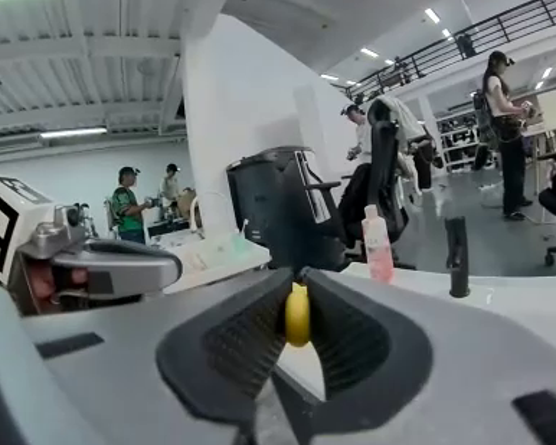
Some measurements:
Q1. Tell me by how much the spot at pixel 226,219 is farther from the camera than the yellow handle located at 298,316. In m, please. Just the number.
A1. 1.79

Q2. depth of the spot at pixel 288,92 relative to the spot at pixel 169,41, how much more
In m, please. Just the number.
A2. 1.25

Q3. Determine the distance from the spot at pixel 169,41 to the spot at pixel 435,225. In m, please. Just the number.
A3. 3.69

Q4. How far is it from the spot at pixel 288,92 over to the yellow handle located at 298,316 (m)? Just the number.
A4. 3.55

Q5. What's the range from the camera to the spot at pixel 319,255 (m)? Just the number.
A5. 1.75

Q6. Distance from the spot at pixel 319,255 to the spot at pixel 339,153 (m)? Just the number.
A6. 1.62

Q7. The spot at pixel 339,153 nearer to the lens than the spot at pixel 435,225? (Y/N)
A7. N

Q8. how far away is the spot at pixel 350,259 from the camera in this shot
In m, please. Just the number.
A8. 1.71

